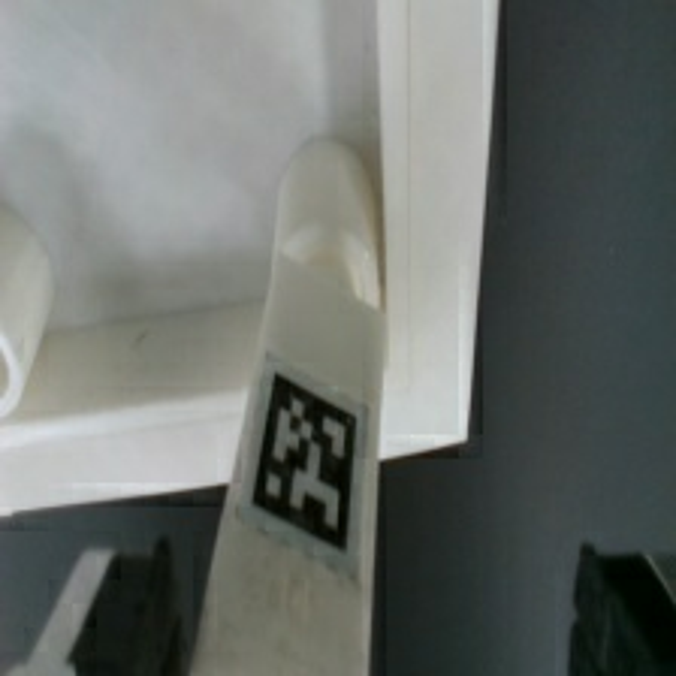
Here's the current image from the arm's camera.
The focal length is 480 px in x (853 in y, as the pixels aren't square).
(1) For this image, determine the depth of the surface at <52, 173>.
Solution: 15.8 centimeters.
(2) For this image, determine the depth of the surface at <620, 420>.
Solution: 21.7 centimeters.
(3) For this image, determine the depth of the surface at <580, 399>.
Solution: 21.1 centimeters.
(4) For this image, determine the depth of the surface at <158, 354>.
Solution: 17.5 centimeters.
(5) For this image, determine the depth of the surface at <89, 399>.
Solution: 17.2 centimeters.
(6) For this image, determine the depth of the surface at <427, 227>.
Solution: 13.7 centimeters.
